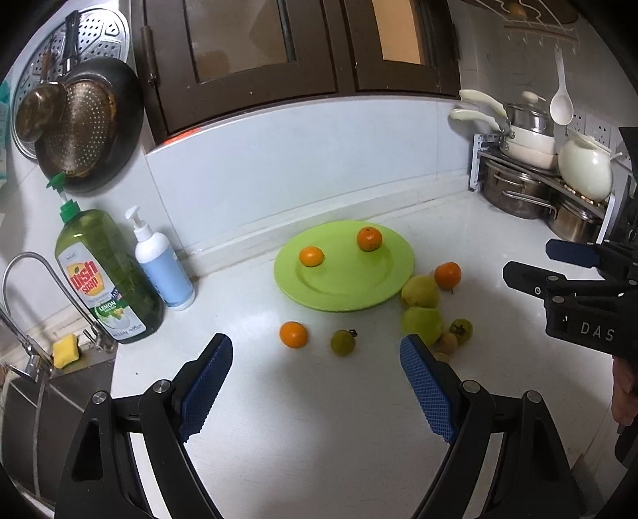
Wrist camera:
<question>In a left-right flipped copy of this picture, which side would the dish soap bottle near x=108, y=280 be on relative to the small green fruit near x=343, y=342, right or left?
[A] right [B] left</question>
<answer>[A] right</answer>
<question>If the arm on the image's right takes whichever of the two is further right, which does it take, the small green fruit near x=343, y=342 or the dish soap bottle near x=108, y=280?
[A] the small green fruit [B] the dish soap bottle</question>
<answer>[A] the small green fruit</answer>
